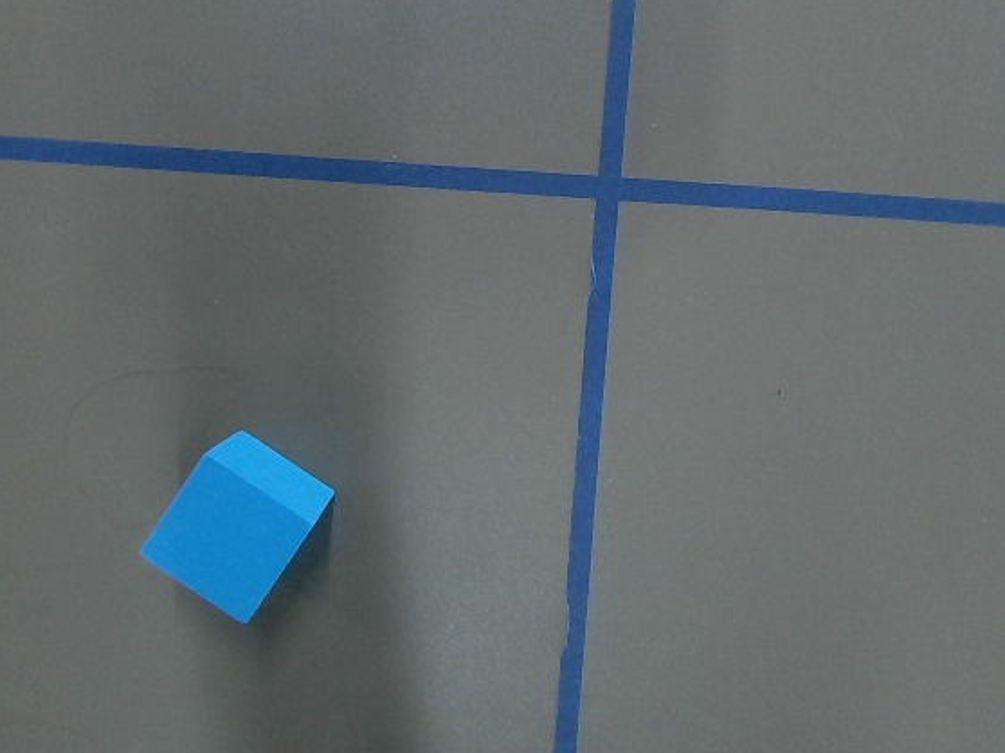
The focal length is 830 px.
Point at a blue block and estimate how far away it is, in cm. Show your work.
Position in the image: (247, 508)
Opposite edges: (191, 590), (281, 455)
Size in pixels = √((281 - 191)² + (590 - 455)²) = 162 px
Physical size ≈ 6.7 cm
Distance from the camera = focal length × physical size / size in pixels = 830 × 6.7 / 162 = 34.3 cm
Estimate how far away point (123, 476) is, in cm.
37.5
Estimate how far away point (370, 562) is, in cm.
37.8
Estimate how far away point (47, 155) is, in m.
0.367
